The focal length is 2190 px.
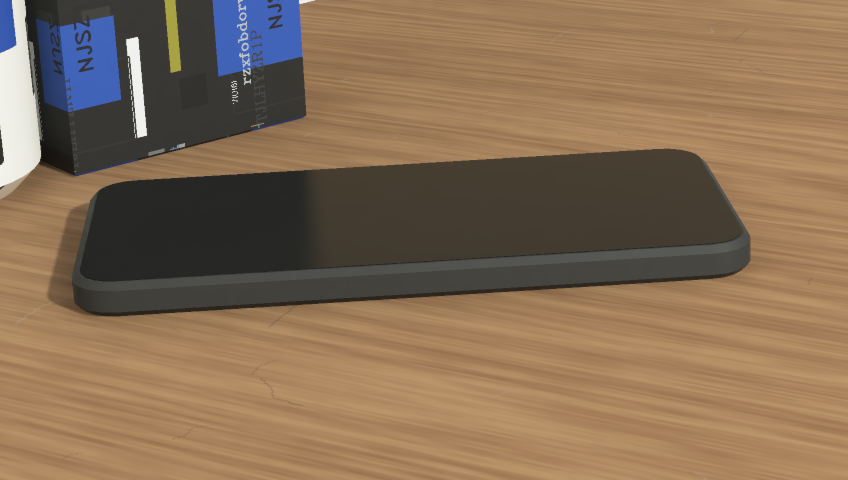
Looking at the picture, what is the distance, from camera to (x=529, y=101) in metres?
0.619

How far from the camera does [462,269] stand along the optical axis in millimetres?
478

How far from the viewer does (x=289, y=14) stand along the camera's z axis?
600 millimetres

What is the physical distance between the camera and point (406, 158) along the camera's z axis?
57.4 centimetres

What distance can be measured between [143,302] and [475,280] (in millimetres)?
72

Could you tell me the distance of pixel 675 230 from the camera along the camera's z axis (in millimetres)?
490

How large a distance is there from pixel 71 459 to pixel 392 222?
0.389ft

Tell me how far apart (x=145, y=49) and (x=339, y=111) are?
0.067 m

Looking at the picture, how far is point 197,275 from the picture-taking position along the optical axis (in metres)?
0.476

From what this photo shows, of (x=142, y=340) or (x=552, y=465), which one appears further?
(x=142, y=340)

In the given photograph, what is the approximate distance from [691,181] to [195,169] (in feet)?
0.439

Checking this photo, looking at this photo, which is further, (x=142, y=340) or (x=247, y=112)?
(x=247, y=112)

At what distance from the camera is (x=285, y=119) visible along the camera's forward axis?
60.8 cm

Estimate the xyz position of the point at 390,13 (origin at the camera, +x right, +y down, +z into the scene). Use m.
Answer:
(-0.011, -0.075, 0.721)

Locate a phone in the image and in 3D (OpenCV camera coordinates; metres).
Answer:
[405,232], at (-0.004, -0.002, 0.496)

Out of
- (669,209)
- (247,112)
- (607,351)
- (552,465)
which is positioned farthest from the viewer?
(247,112)

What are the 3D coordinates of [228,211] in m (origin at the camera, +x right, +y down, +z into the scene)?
(-0.046, -0.007, 0.515)

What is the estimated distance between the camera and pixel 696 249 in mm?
481
